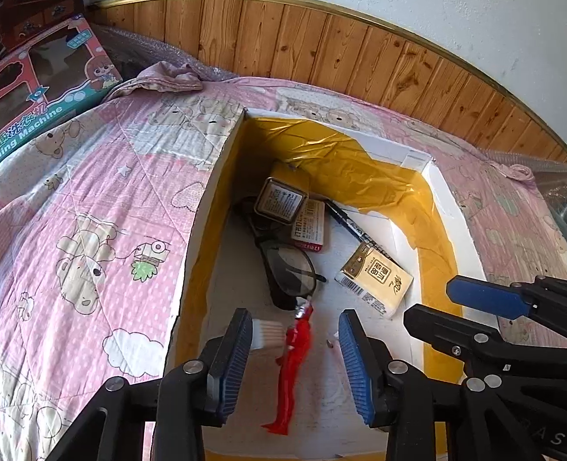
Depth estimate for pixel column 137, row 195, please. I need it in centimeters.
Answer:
~31.5 centimeters
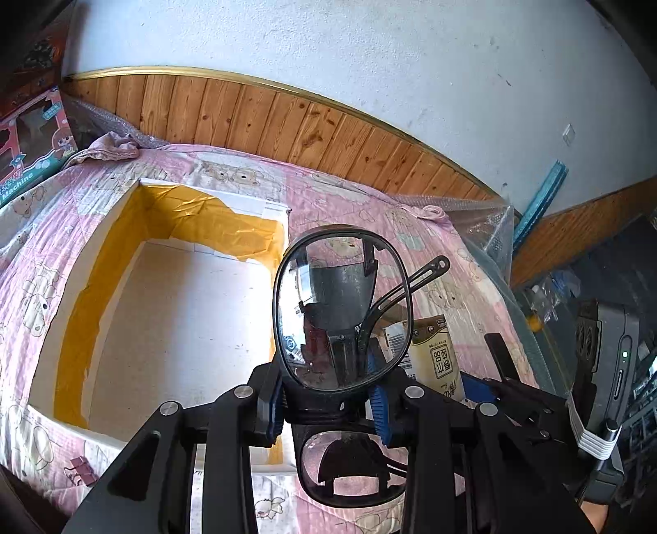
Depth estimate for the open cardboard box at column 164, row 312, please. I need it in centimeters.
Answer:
~28.0 centimeters
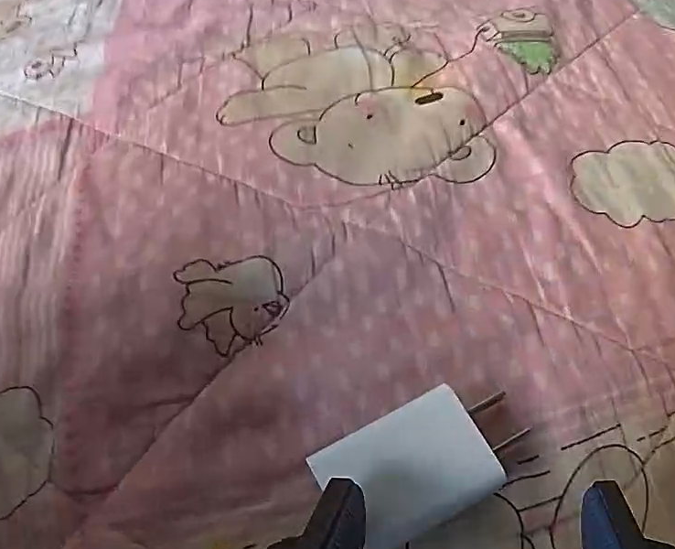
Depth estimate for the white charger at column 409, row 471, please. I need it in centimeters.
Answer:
~13.0 centimeters
